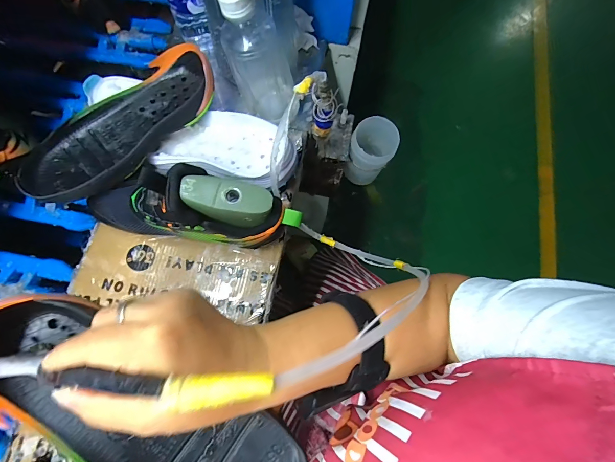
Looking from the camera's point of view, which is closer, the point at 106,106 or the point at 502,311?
the point at 502,311

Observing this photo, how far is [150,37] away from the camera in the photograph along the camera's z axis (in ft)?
1.742

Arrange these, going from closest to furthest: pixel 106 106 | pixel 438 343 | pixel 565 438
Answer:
1. pixel 565 438
2. pixel 438 343
3. pixel 106 106

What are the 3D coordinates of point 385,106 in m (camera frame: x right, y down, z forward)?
(0.555, -0.883, 2.247)

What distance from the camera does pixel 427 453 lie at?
0.589ft

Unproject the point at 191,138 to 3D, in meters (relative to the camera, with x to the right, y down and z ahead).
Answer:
(-0.153, -0.122, 0.416)

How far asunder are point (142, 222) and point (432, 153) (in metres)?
2.116

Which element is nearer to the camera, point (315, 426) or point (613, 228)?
point (315, 426)

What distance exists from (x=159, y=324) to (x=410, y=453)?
16.1cm

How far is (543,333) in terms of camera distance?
0.194m

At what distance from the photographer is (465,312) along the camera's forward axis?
247 mm

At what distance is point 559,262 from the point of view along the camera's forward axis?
54.35 inches

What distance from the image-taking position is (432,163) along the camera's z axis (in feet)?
7.043

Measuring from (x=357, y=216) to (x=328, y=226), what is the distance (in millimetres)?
129

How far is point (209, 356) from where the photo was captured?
174 mm

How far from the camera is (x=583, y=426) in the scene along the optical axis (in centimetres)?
14.6

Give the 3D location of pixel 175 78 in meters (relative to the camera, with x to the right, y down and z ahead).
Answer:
(-0.169, -0.194, 0.403)

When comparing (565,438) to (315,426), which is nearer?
(565,438)

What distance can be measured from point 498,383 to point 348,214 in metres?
1.132

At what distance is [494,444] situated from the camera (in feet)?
0.530

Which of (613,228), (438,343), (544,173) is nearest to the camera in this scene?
(438,343)

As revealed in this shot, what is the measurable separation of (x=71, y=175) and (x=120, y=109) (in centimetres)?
9.9

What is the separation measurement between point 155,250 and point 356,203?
987 mm
